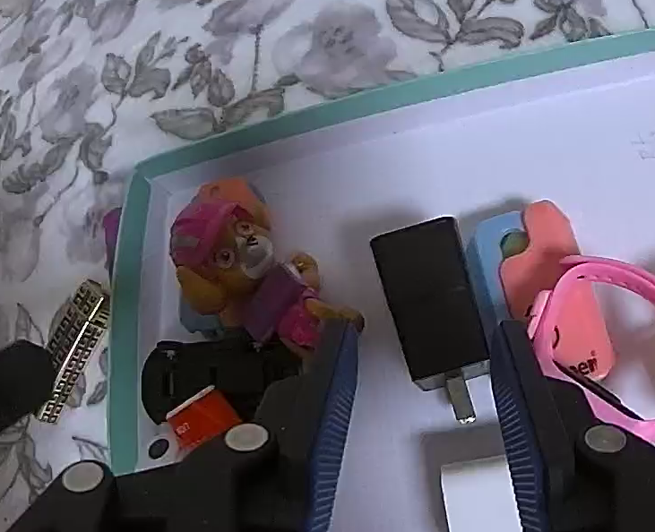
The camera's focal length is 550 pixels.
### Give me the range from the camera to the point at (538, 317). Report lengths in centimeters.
16.4 cm.

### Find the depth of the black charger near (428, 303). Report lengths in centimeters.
It's roughly 17.6 cm from the lens.

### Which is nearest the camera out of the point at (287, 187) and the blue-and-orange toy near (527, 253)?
The blue-and-orange toy near (527, 253) is closest.

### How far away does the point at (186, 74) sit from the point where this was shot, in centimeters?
Its depth is about 32.0 cm.

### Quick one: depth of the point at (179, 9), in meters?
Roughly 0.352 m.

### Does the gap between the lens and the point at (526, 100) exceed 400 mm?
Nope.

